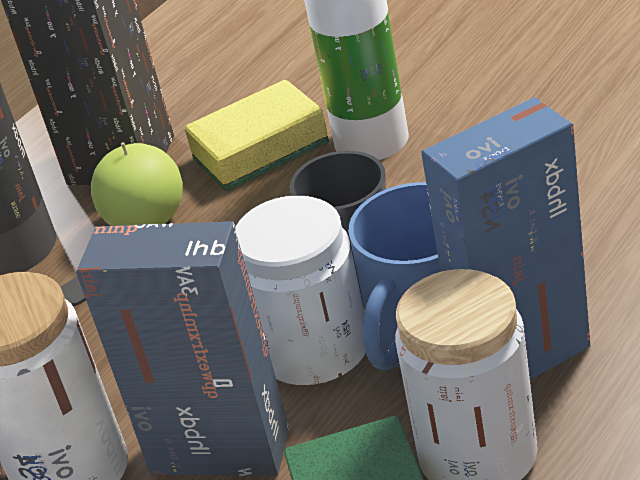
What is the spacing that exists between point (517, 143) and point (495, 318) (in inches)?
4.04

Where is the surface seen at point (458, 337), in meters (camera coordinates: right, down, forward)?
(0.075, 0.052, 0.771)

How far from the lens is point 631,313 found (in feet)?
3.083

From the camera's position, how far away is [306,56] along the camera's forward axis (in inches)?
49.68

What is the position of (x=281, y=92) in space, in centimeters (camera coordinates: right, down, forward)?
(-3.1, -12.0, 116.1)

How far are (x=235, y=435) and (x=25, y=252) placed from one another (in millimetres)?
298

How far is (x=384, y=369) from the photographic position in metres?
0.900

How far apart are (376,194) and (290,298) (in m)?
0.099

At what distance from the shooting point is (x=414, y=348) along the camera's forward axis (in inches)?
30.73

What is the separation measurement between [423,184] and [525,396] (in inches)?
7.13

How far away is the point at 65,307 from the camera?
2.719 feet

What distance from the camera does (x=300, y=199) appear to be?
0.919m

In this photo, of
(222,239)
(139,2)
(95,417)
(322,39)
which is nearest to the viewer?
(222,239)

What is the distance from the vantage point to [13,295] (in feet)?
2.739

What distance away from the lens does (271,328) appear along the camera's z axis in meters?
0.907

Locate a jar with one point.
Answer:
(466, 377)

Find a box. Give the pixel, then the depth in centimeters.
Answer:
(517, 221), 83.1 centimeters

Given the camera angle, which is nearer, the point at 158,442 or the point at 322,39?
the point at 158,442
